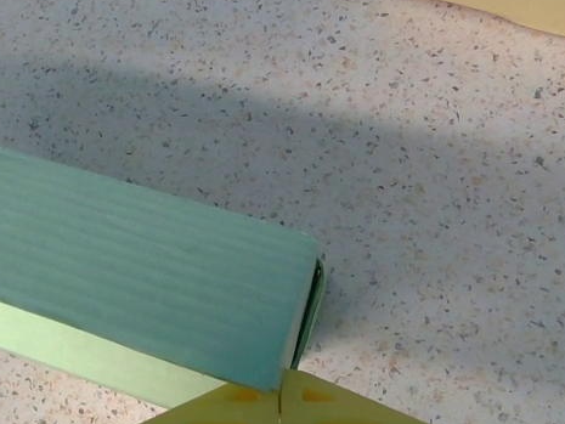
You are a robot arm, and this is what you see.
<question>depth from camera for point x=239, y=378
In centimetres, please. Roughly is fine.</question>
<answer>I'd say 8 cm.</answer>
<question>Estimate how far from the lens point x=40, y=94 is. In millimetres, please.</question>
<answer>It's about 264 mm away.</answer>
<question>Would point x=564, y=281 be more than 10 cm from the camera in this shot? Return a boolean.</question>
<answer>true</answer>
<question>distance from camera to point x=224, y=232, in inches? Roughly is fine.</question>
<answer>It's 4 in away.</answer>
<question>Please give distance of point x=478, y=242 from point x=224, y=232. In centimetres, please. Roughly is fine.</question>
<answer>Looks like 14 cm.</answer>
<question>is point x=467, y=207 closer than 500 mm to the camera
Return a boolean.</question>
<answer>true</answer>
